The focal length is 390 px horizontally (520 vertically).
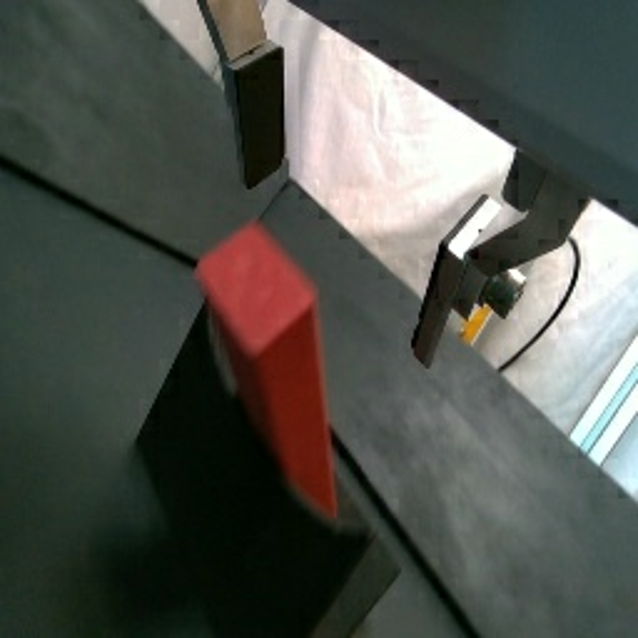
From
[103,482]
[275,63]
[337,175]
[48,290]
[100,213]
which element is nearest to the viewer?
[275,63]

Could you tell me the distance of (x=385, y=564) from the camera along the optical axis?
22.7 centimetres

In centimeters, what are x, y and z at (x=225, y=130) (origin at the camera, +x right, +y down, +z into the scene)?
(-12.3, -20.5, 55.6)

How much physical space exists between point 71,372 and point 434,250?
515mm

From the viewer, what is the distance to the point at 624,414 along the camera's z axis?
1.458ft

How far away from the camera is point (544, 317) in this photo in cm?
53.4

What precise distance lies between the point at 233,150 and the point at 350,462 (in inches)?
14.70

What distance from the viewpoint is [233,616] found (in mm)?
162

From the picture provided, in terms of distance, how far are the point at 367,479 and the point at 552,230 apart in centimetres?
31.1

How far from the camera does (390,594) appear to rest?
0.908 ft

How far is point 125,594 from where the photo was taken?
0.150 m

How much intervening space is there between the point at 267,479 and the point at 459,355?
362 millimetres

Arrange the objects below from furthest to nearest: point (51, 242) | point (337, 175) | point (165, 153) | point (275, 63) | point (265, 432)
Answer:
1. point (337, 175)
2. point (165, 153)
3. point (51, 242)
4. point (265, 432)
5. point (275, 63)

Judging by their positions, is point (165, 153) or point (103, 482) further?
point (165, 153)

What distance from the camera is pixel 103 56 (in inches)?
16.01

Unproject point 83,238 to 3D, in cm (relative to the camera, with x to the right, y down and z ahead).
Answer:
(-20.3, -5.6, 34.5)

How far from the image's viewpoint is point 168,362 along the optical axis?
0.964ft

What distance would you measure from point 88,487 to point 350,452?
10.25 inches

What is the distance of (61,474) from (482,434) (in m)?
0.376

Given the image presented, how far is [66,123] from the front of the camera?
37.2 centimetres

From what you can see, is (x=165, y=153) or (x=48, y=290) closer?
(x=48, y=290)

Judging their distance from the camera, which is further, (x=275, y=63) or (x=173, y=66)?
(x=173, y=66)

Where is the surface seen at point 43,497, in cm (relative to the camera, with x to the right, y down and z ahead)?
(-10.7, 5.3, 15.5)
